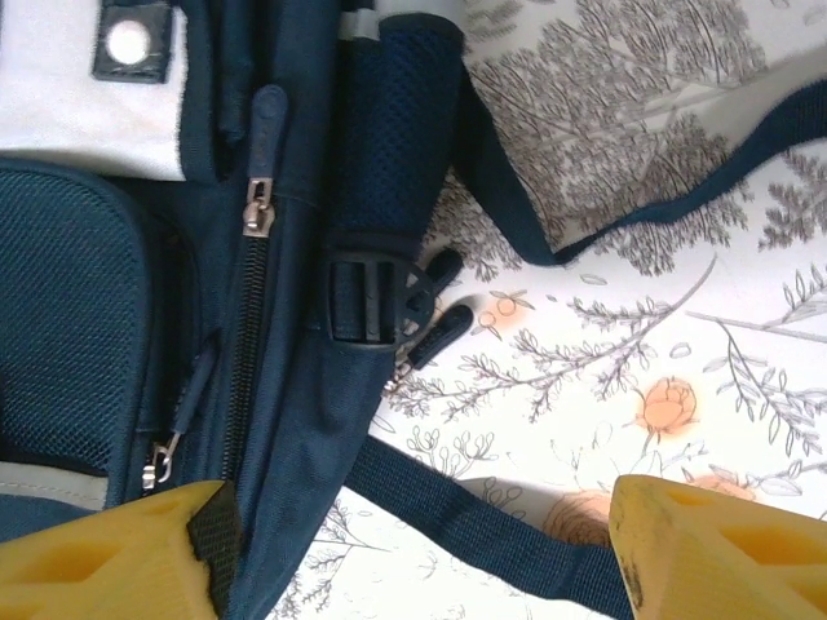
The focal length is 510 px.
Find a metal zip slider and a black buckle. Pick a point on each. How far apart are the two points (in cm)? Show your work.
Metal zip slider: at (268, 123), depth ≈ 15.8 cm
Black buckle: at (411, 296), depth ≈ 16.8 cm
Difference in the image plane ≈ 7.0 cm
Depth difference = 16.8 - 15.8 = 1.0 cm
Total distance = sqrt(difference in the image plane^2 + depth difference^2) = sqrt(7.0^2 + 1.0^2) = 7.1 cm
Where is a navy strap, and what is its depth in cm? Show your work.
Pixel: (544, 567)
Edge pixels: (479, 567), (504, 514)
Apparent size = sqrt((504 - 479)^2 + (567 - 514)^2) = 59 px
Actual size ≈ 2.2 cm
Depth = focal length * actual size / apparent size = 510 * 2.2 / 59 = 19.0 cm
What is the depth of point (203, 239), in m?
0.17
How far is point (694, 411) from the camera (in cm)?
17.6
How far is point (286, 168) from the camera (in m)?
0.16
